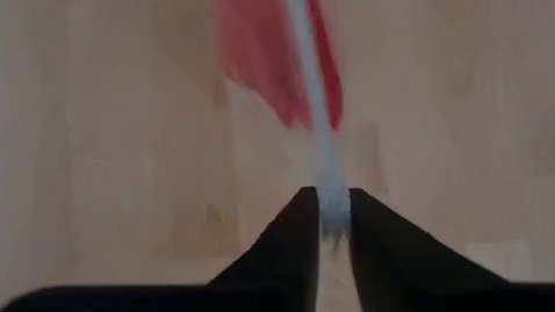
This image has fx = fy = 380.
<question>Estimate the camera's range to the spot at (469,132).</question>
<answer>22.1 cm</answer>
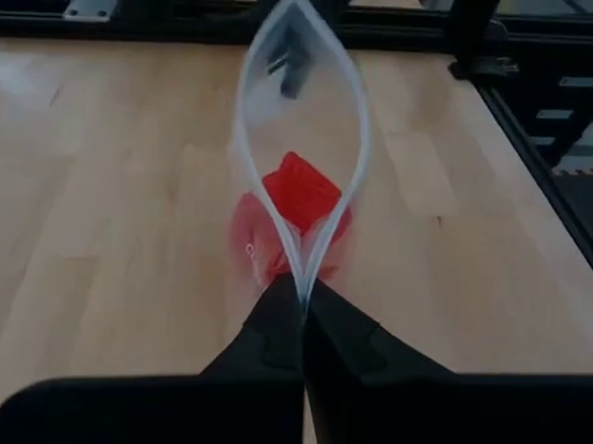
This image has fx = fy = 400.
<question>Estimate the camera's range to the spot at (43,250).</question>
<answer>24.7 cm</answer>
